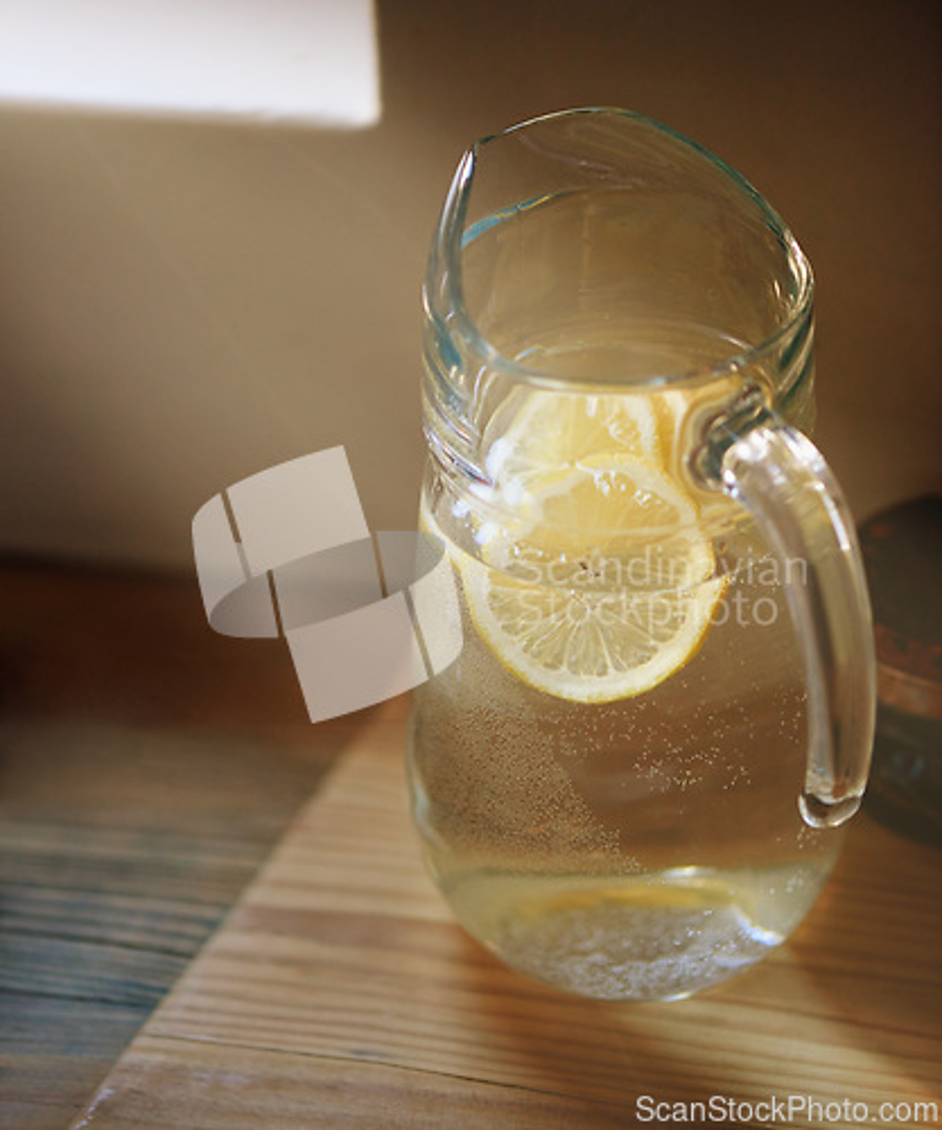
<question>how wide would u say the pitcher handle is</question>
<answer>Roughly 1.7 cm</answer>
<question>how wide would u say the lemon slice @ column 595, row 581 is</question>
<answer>Roughly 6.0 cm</answer>
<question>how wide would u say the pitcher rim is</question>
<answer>Roughly 9.0 cm</answer>
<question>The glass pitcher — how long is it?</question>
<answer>Roughly 22.4 cm</answer>
